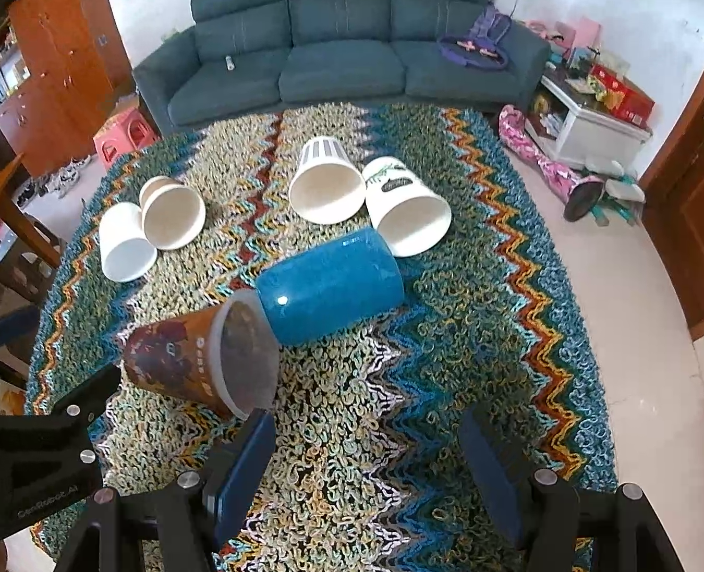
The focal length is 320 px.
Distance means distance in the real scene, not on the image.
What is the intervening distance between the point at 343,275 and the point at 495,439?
0.157 m

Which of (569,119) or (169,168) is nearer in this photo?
(169,168)

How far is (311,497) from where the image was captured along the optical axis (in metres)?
0.194

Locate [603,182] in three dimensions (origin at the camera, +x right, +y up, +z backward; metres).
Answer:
(1.036, 0.485, -1.005)

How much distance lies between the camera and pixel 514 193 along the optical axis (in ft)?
1.134

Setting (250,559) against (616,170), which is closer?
(250,559)

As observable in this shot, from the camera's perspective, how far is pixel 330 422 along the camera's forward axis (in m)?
0.222

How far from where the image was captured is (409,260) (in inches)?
11.69

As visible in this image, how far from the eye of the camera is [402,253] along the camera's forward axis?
11.74 inches

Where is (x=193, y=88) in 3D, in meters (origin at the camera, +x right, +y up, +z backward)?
(-0.782, 0.999, -1.233)

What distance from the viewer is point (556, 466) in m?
0.190

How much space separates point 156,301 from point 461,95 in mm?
1472

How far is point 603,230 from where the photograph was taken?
1.157 m

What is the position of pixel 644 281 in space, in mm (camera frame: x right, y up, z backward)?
(1325, 81, -1019)

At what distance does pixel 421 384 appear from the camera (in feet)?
0.773

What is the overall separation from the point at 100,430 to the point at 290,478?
0.202 m

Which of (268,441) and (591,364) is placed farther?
(591,364)

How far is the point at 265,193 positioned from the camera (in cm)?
34.9

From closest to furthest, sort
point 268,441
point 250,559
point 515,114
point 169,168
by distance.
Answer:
point 268,441, point 250,559, point 169,168, point 515,114

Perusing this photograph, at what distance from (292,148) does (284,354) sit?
279mm

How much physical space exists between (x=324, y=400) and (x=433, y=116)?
0.432 meters

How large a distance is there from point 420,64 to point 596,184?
3.016ft

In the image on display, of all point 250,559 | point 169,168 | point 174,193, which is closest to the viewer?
point 250,559
